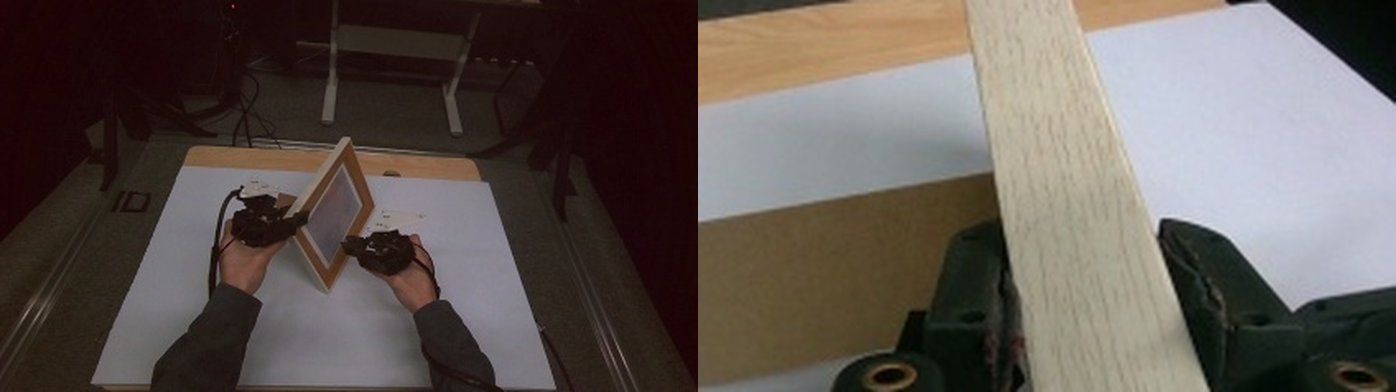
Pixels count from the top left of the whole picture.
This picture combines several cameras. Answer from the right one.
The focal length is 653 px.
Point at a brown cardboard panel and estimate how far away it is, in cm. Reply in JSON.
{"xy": [780, 270], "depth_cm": 24.1}
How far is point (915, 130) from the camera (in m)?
0.362
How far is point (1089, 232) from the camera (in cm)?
9.5
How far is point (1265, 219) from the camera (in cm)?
38.5
